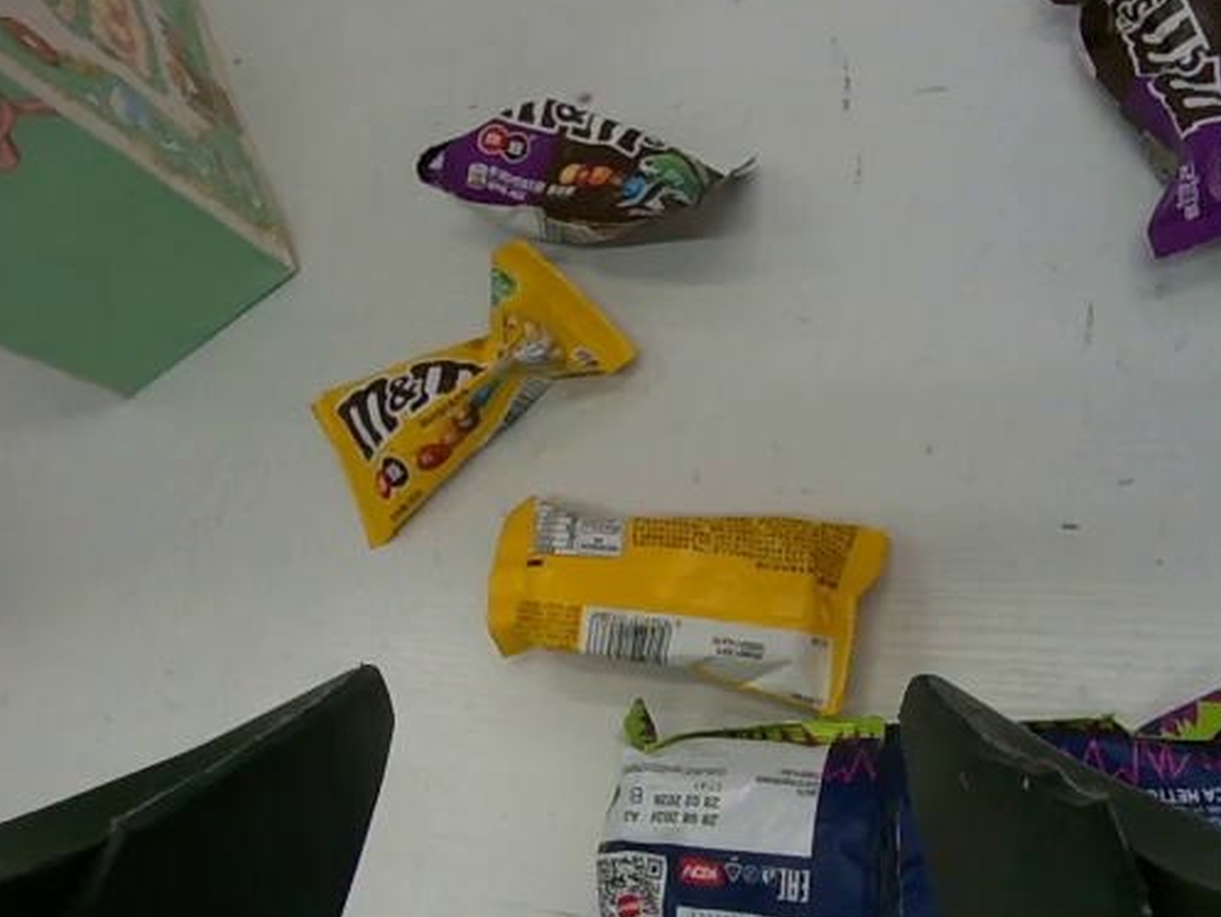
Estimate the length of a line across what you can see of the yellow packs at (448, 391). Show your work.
Real size ≈ 11.7 cm
Edges: (344, 468), (579, 295)
Apparent size = sqrt((579 - 344)^2 + (468 - 295)^2) = 292 px
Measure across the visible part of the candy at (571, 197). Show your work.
Real size ≈ 4.8 cm
Edges: (556, 242), (599, 117)
Apparent size = sqrt((599 - 556)^2 + (242 - 117)^2) = 132 px
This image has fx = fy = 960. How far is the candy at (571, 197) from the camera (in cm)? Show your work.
Distance = focal length * real size / apparent size = 960 * 4.8 / 132 = 34.9 cm
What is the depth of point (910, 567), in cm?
31.6
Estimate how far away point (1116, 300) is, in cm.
31.2
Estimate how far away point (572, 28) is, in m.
0.41
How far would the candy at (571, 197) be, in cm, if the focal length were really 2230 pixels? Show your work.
Distance = focal length * real size / apparent size = 2230 * 4.8 / 132 = 81.1 cm
